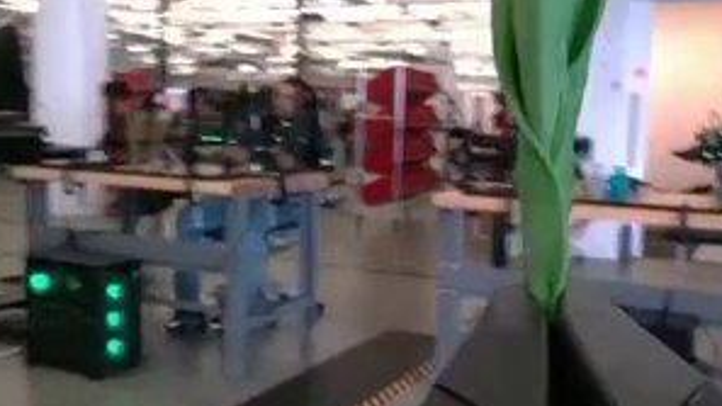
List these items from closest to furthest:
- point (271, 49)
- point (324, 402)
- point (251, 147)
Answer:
point (324, 402) < point (251, 147) < point (271, 49)

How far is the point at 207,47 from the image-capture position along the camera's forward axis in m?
4.709

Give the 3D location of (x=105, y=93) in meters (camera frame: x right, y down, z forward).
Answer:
(-1.256, -0.548, 4.079)

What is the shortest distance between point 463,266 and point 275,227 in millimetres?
1007

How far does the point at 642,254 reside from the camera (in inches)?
127.41

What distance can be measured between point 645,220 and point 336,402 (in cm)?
136.9

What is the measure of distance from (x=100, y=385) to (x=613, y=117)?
251.3 cm

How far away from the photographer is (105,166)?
366.8 cm

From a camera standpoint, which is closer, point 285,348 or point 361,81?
point 285,348

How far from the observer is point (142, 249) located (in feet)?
11.689

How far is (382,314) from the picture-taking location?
4.248 m

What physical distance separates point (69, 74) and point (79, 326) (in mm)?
1291

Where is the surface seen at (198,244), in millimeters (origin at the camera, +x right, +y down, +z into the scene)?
(-695, 178, 3531)

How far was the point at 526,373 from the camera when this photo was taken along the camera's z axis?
7.5 centimetres

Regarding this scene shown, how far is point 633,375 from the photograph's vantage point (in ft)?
0.241

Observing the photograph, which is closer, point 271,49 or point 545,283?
point 545,283

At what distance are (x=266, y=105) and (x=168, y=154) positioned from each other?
0.498 meters

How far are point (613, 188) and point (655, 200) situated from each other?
211 mm

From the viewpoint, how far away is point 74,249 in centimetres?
361.7

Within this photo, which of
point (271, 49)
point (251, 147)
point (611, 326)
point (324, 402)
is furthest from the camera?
point (271, 49)

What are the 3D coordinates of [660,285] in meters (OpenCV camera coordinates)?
(1.057, 0.292, 2.674)

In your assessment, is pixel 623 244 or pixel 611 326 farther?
pixel 623 244

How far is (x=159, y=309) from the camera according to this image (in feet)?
12.961
